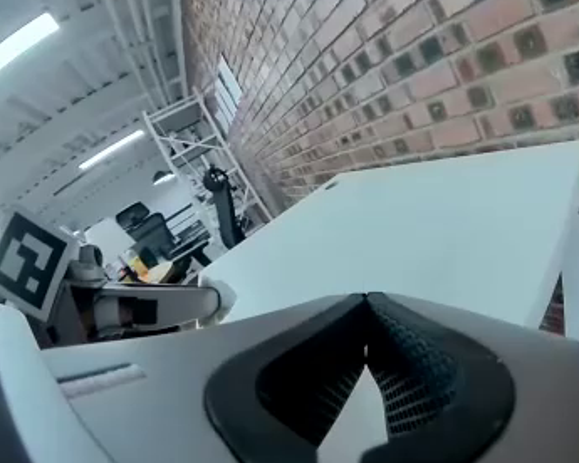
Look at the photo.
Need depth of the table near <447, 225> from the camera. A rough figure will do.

~294 mm.

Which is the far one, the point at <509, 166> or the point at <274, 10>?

The point at <274, 10>.

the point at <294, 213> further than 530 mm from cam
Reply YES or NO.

YES.

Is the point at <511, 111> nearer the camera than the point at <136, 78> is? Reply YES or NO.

YES.

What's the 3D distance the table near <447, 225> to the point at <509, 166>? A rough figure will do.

~156 mm.

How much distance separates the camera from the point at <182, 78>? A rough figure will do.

~3234 mm.

